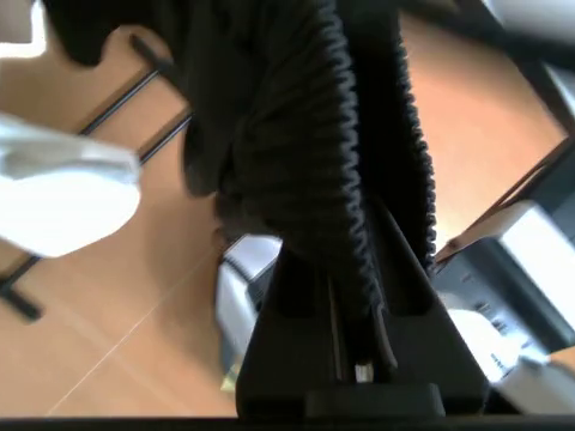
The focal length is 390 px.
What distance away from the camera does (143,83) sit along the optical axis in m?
1.167

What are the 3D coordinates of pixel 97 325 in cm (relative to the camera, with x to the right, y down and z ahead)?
(-54.2, 31.4, 114.8)

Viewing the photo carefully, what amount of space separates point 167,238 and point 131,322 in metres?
0.264

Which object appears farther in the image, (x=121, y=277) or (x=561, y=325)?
(x=121, y=277)

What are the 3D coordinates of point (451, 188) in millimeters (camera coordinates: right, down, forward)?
(573, -96, 1339)

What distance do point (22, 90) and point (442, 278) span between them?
121.8cm

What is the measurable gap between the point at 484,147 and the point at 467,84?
0.767ft

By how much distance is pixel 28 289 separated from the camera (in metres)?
1.119

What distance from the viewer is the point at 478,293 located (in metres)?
0.399

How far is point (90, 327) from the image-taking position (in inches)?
45.10

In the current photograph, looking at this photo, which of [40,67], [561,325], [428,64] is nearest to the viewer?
[561,325]

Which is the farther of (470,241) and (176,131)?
(176,131)

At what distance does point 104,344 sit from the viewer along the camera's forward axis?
1151mm

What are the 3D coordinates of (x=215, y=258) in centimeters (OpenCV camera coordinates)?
(-21.9, 12.8, 121.1)

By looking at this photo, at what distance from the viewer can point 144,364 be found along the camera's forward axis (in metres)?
1.169

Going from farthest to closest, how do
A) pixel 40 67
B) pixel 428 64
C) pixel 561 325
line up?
1. pixel 428 64
2. pixel 40 67
3. pixel 561 325

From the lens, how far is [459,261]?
1.314ft

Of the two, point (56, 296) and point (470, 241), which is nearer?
point (470, 241)

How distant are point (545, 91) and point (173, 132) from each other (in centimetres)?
128.6

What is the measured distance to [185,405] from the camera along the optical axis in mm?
1188

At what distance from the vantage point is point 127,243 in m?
1.168

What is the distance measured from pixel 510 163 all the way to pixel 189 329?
123.8cm

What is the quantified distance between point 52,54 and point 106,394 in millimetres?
981
